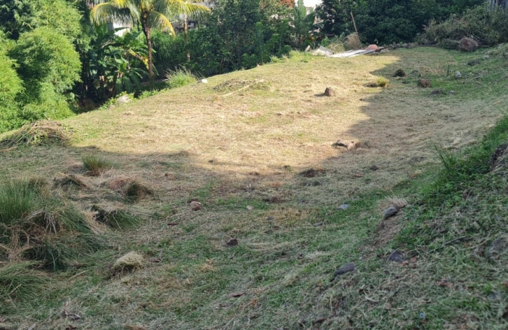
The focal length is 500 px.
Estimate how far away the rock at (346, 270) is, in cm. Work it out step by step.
Endpoints: (333, 273), (356, 265)
True size ≈ 14.1 cm
Size in the image = sqrt((356 - 333)^2 + (273 - 265)^2) = 24 px
Depth = focal length * true size / size in the image = 500 * 14.1 / 24 = 293.8 cm
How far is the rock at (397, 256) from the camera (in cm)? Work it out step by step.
Endpoints: (388, 258), (404, 258)
True size ≈ 8.6 cm
Size in the image = 404 - 388 = 16 px
Depth = focal length * true size / size in the image = 500 * 8.6 / 16 = 268.8 cm
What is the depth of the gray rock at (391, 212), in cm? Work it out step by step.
Endpoints: (382, 216), (398, 208)
True size ≈ 12.4 cm
Size in the image = sqrt((398 - 382)^2 + (216 - 208)^2) = 18 px
Depth = focal length * true size / size in the image = 500 * 12.4 / 18 = 344.4 cm
